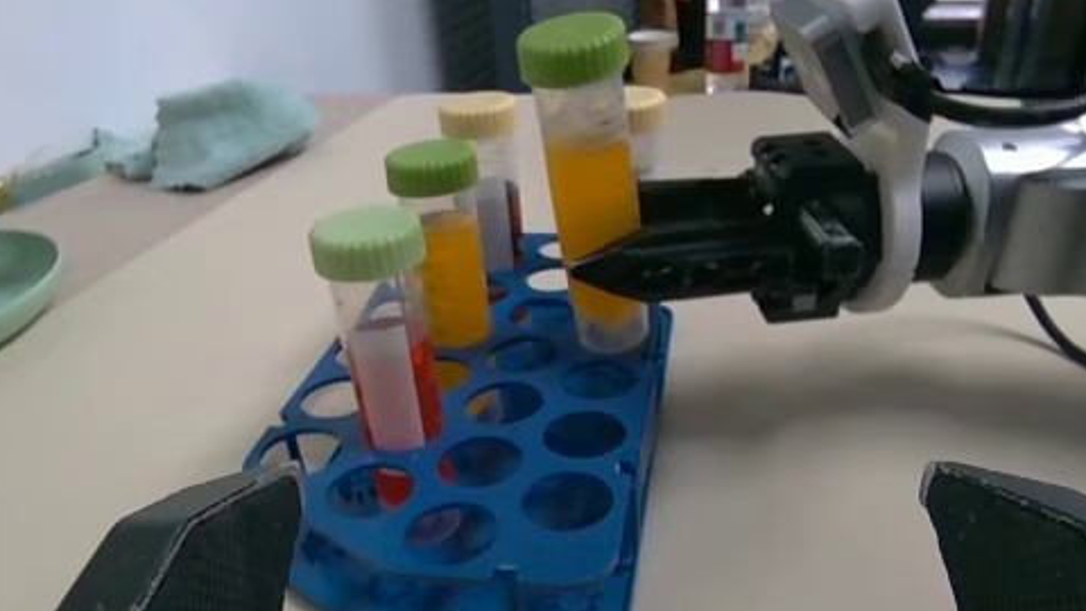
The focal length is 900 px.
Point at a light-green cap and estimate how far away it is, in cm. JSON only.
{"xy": [363, 243], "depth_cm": 27.2}
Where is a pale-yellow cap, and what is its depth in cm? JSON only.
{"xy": [469, 114], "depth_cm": 39.3}
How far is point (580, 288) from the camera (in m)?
0.348
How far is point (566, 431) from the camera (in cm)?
31.2
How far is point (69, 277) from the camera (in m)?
0.593
